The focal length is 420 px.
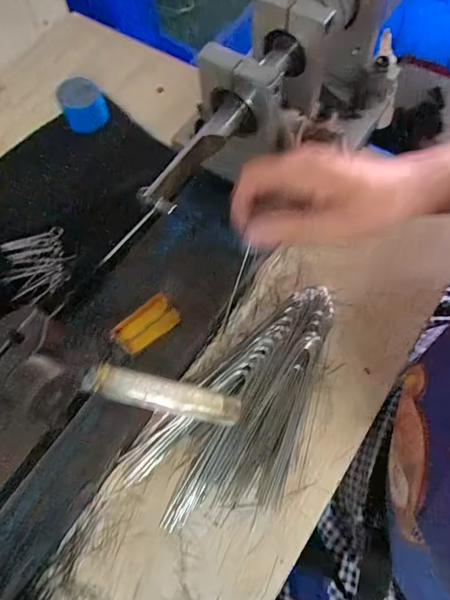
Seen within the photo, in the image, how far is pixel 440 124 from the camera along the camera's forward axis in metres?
0.795

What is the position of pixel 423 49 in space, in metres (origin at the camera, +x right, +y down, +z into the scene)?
(0.352, -0.444, 0.737)

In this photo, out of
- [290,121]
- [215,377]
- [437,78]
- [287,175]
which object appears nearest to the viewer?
[287,175]

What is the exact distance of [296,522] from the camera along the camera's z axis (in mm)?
334

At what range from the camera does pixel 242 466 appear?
1.134ft

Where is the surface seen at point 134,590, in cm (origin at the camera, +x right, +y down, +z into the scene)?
(-7.0, 22.3, 32.0)

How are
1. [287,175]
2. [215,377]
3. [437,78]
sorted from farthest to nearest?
[437,78], [215,377], [287,175]

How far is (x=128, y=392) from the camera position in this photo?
0.242m

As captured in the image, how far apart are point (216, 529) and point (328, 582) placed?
0.126 m

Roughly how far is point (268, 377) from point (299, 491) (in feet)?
0.312

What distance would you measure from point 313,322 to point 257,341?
0.178ft

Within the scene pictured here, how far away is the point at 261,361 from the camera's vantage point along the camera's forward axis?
35.8 cm

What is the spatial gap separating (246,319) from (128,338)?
11.8cm

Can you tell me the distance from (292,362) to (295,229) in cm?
14.0

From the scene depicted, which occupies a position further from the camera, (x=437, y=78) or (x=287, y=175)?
(x=437, y=78)

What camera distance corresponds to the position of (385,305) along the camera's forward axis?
39.9 centimetres

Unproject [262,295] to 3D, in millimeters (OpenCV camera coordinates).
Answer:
(37, -4, 409)

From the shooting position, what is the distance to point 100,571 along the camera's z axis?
32.7 centimetres

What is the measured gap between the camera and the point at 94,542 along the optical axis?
33.6 centimetres

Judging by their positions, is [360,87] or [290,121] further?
[360,87]

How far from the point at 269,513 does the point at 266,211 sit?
241 millimetres

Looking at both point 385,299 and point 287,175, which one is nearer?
point 287,175

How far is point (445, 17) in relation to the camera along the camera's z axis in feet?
2.348
